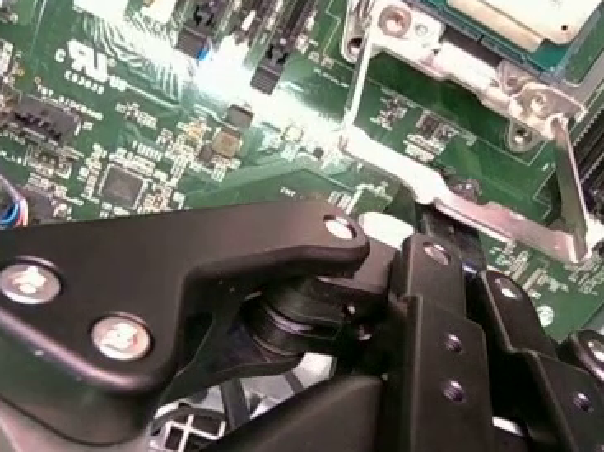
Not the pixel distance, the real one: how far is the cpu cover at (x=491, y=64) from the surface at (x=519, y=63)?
Around 0.008 metres
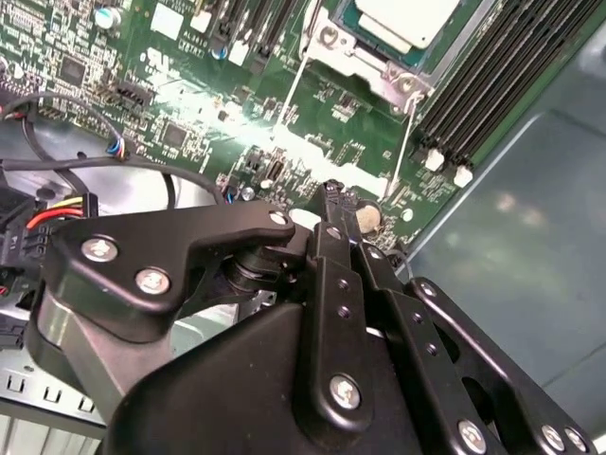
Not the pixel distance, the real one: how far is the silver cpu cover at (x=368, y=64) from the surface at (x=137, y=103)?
Around 0.121 metres
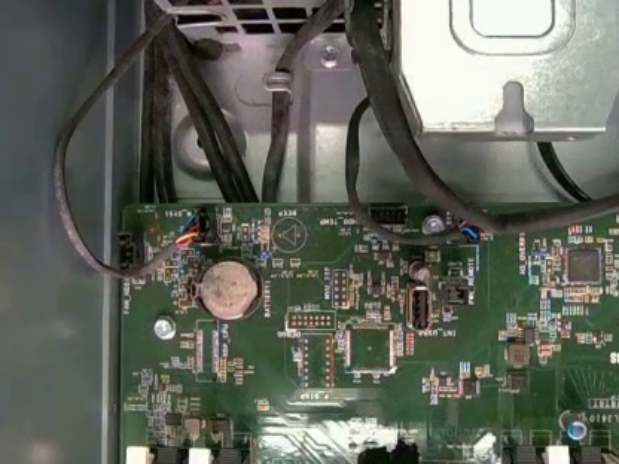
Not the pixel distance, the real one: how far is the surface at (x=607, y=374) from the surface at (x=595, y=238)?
Around 0.047 metres
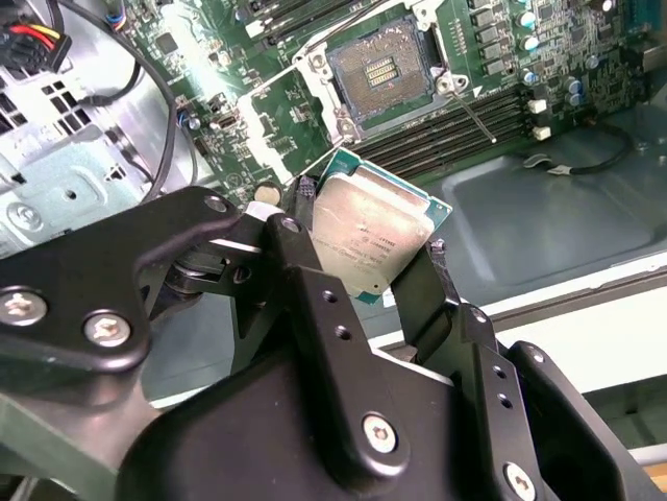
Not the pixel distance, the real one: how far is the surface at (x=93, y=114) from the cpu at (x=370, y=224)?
Around 0.259 metres
